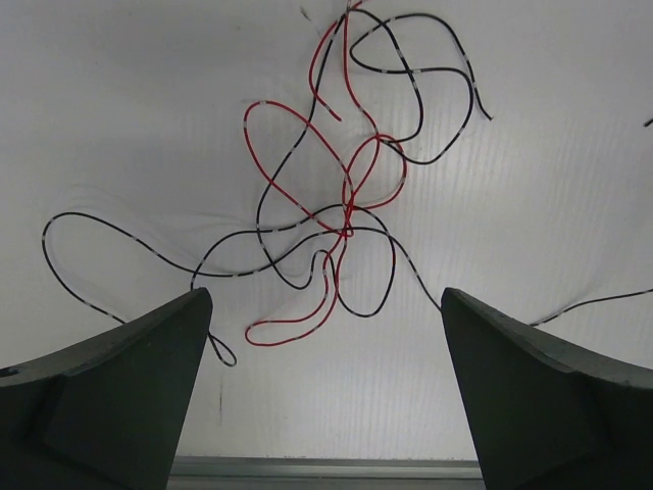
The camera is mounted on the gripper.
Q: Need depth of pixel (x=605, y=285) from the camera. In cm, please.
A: 23.8
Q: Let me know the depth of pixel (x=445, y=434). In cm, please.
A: 27.5
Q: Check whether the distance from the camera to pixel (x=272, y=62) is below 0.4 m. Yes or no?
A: Yes.
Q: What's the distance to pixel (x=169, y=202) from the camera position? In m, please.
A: 0.224
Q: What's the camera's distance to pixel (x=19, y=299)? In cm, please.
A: 24.5
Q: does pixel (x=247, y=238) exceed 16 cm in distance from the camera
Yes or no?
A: Yes.
